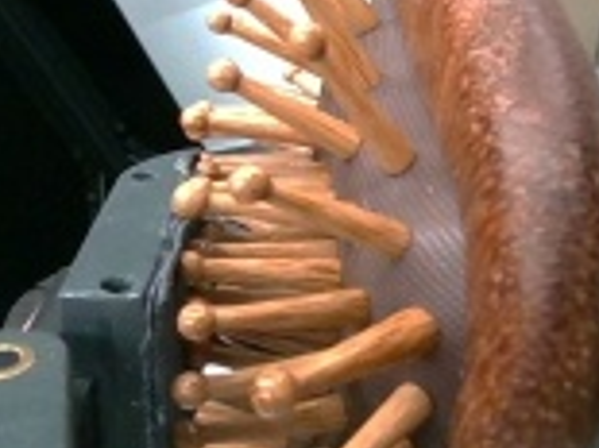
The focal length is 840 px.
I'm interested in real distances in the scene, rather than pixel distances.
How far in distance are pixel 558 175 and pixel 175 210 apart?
47mm

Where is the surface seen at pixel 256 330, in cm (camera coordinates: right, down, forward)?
(-0.5, 1.1, 9.1)

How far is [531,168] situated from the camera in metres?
0.069

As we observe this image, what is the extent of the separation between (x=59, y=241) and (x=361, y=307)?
153.6 centimetres

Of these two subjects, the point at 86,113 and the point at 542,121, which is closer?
the point at 542,121

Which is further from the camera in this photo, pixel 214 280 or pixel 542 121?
pixel 214 280

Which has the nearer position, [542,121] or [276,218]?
[542,121]

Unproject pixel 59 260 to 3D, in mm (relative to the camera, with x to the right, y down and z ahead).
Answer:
(-446, 67, 1565)

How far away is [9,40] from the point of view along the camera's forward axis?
54.06 inches

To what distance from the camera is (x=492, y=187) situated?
0.070m

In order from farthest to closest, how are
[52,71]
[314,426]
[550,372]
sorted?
1. [52,71]
2. [314,426]
3. [550,372]

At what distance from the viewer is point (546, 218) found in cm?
6.7

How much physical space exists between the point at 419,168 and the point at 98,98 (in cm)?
145.8

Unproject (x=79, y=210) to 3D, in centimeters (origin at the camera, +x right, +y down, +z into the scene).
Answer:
(-41.8, -2.7, 158.7)

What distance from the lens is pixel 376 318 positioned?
3.58 inches

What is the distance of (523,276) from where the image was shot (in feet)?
0.220

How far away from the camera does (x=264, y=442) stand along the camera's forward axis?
9.0 cm

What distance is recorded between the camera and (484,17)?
7.8 centimetres

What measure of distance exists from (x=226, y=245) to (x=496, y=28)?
0.134ft

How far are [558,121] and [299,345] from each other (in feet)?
0.125

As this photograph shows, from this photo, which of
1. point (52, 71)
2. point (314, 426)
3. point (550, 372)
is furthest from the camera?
point (52, 71)

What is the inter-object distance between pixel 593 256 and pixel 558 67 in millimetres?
18

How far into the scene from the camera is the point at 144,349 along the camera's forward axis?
81mm
